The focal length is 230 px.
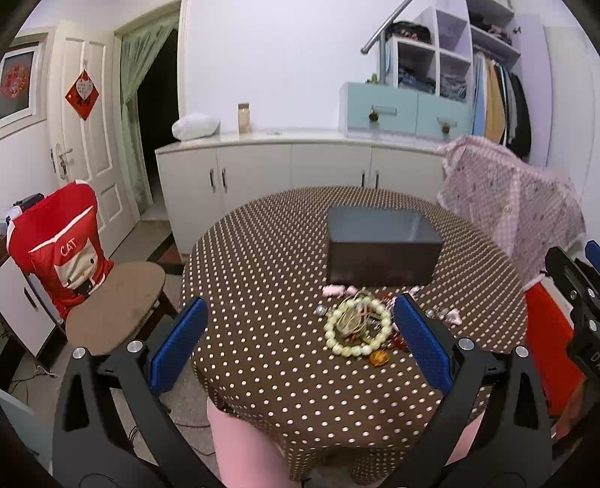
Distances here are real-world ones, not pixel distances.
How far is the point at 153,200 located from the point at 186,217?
1455mm

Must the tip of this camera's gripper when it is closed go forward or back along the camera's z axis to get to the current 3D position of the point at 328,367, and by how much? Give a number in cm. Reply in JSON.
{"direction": "forward", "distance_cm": 5.3}

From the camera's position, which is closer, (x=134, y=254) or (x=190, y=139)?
(x=190, y=139)

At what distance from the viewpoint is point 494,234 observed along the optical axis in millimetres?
666

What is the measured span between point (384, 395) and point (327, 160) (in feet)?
3.311

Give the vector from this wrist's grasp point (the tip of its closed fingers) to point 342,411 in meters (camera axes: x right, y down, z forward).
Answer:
(0.033, 0.110, 0.013)

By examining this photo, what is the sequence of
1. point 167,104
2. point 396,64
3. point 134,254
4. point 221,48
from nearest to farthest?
point 396,64 < point 221,48 < point 134,254 < point 167,104

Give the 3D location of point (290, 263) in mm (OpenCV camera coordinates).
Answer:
(-16, 44, 322)

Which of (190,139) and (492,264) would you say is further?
(190,139)

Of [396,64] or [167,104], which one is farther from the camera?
[167,104]

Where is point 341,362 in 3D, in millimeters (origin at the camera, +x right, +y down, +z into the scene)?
(37, 120, 188)

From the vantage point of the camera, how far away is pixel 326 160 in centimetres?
104.3

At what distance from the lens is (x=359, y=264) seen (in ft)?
0.850

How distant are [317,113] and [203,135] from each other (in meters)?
0.740

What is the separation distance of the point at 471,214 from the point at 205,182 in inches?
52.63

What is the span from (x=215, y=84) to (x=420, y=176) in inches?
55.64

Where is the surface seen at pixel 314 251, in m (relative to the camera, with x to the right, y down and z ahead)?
(0.020, 0.029, 0.347)

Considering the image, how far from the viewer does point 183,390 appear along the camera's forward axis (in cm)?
66.9

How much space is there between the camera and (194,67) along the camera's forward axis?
3.952 feet

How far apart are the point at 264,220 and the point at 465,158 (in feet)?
3.386

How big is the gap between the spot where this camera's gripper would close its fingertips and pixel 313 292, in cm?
14.6

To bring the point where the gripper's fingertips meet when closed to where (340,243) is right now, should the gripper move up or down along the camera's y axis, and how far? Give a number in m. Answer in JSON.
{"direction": "up", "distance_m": 0.023}

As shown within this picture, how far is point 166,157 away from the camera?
1066 mm

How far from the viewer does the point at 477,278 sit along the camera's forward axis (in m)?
0.273

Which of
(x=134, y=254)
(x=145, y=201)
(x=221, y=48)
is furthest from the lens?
(x=145, y=201)

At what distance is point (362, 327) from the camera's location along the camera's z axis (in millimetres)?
203

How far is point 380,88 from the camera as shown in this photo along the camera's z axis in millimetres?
924
